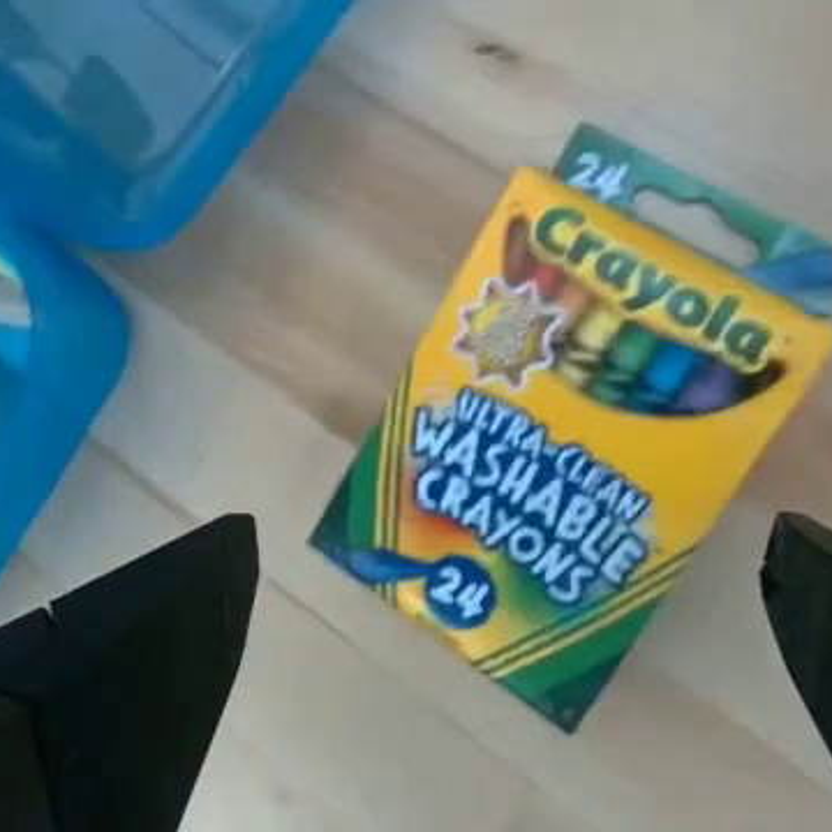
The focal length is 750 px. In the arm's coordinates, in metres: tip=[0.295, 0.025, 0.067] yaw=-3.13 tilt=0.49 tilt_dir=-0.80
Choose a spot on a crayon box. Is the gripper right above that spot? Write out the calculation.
Crayon box: at (585, 417)
Going straight down, the gripper lands at: (569, 508)
Error right in the picture ≈ 0.002 m
Error up in the picture ≈ 0.018 m
Picture right, in the arm's axes = (cos(yaw), sin(yaw)) = (cos(-3.13), sin(-3.13)) = (-1.000, -0.012)
Picture up, in the arm's axes = (-sin(yaw), cos(yaw)) = (0.012, -1.000)
Move = error right · picture right + error up · picture up = 0.002 · (-1.000, -0.012) + 0.018 · (0.012, -1.000) = (-0.002, -0.018) m
New position = tip + move = (0.295, 0.025) + (-0.002, -0.018) = (0.293, 0.007) m
Length of the move = √((-0.002)² + (-0.018)²) = 0.018 m
Lined up (within 0.02 m)? 0.018 < 0.02, so yes
